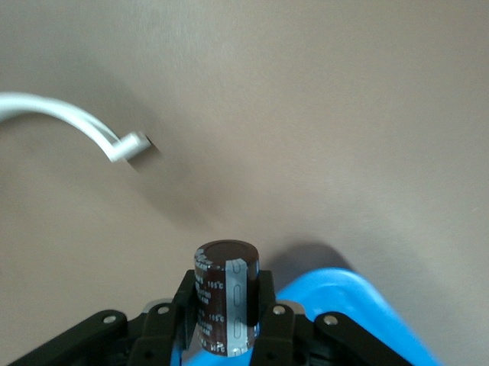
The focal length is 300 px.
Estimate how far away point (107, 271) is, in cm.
24.8
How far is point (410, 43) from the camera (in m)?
0.210
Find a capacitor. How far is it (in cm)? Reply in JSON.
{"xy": [225, 278], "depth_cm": 12.4}
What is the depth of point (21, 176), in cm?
23.5
